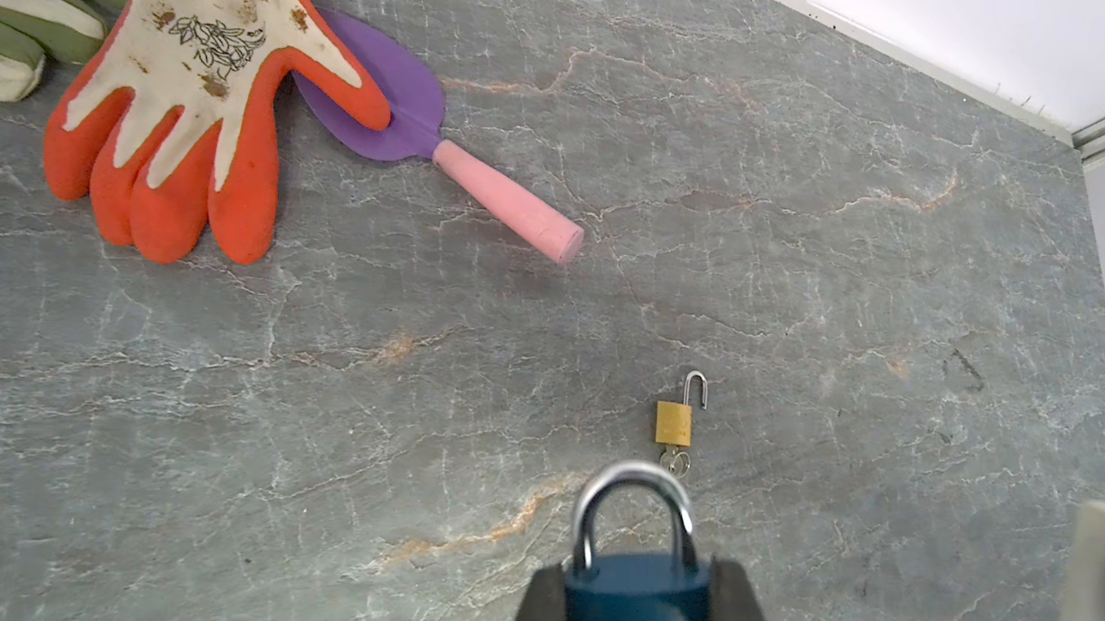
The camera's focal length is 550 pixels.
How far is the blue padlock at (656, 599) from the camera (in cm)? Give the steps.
Physical size ≈ 2.2 cm
Edges: (565, 598), (707, 601)
Apparent size = √((707 − 565)² + (601 − 598)²) = 142 px
Depth = focal length × physical size ÷ apparent size = 550 × 2.2 ÷ 142 = 8.5 cm
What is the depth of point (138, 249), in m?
0.277
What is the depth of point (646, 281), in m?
0.383
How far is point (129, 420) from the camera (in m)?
0.259
